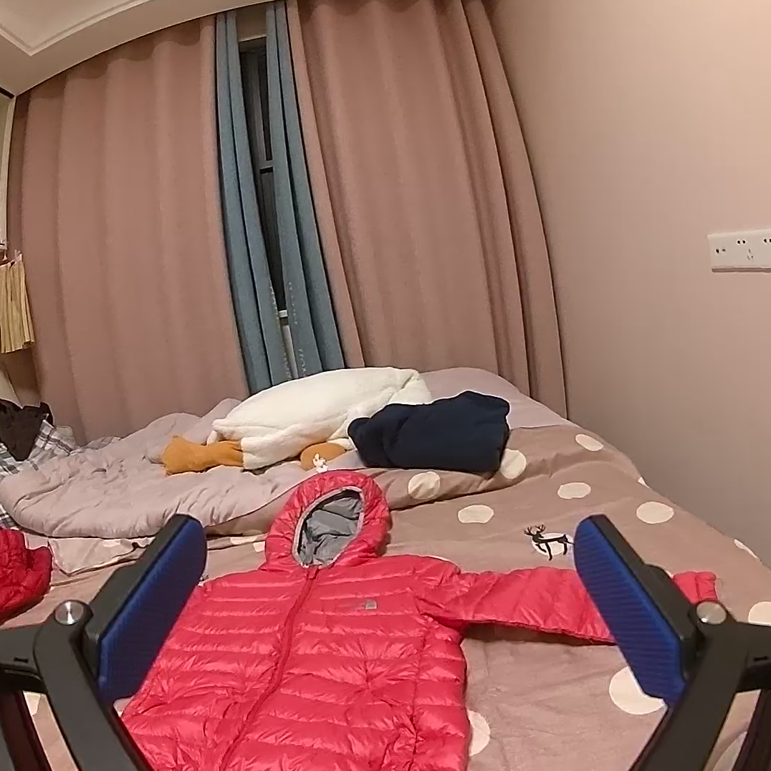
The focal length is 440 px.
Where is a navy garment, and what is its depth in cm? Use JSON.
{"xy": [430, 434], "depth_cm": 89.3}
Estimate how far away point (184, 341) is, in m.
1.549
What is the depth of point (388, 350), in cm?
162.5
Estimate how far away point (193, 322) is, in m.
1.542
